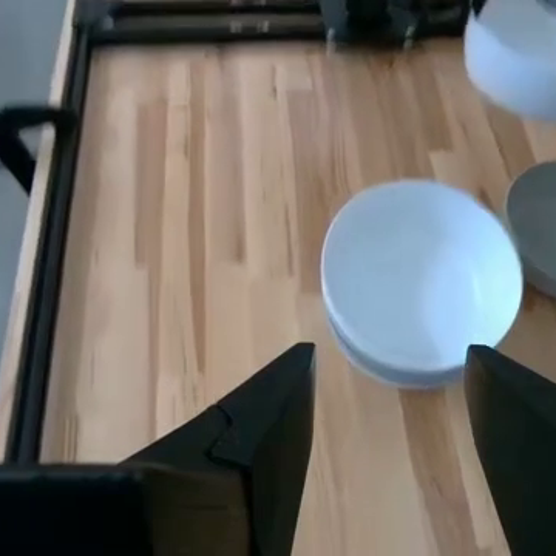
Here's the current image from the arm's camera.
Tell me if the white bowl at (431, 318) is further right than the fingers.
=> yes
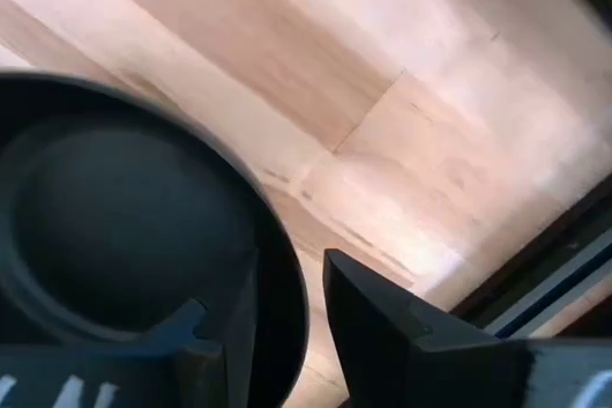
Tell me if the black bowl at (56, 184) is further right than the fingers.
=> no
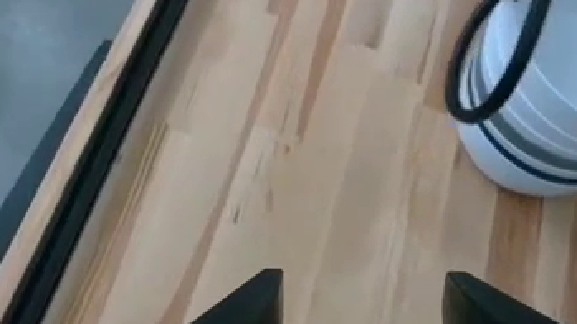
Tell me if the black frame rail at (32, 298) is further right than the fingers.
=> no
